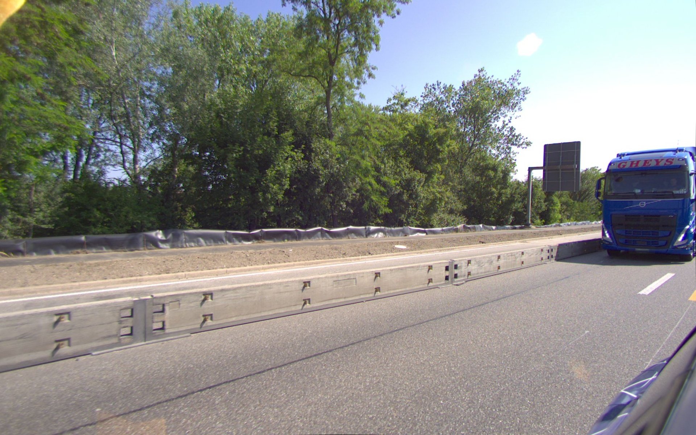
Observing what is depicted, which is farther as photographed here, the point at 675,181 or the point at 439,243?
the point at 439,243

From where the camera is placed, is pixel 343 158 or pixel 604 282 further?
pixel 343 158

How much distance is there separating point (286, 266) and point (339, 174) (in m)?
8.74

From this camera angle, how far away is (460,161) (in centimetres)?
3772

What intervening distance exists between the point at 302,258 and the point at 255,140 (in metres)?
7.02

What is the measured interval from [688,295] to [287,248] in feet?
32.5

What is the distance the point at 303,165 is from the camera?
17.6 meters

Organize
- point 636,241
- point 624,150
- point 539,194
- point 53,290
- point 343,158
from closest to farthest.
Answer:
point 53,290
point 636,241
point 624,150
point 343,158
point 539,194

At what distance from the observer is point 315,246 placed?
42.0ft

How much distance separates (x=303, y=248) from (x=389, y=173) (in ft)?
35.6

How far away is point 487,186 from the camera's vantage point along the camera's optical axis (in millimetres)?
34849

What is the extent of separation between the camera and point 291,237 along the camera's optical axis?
16.5 meters

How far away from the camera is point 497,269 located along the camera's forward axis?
30.1 ft

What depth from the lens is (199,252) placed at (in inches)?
424

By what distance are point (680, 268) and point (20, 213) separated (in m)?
20.6

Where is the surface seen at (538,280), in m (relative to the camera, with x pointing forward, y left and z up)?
(8.30, -4.50, -1.49)

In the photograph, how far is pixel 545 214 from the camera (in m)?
43.3

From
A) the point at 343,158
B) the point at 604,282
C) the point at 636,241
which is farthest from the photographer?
the point at 343,158

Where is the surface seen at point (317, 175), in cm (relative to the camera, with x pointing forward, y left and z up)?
(1697, 122, 170)

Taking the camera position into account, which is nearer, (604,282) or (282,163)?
(604,282)

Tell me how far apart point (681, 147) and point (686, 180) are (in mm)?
1101

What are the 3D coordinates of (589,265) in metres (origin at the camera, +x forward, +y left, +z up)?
(10.79, -7.38, -1.50)

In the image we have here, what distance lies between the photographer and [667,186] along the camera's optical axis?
41.3 feet
